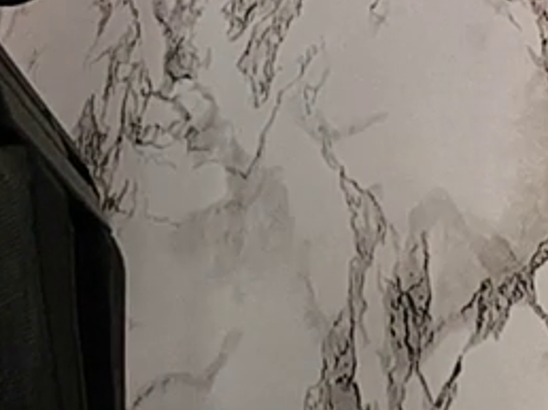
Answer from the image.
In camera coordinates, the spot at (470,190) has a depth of 22.8 cm.
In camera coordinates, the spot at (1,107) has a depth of 8.5 cm.
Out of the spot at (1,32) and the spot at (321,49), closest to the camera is the spot at (321,49).
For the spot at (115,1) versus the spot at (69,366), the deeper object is the spot at (115,1).
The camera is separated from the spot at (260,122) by 28.2 cm.
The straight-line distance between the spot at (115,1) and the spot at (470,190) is 22.6 cm.
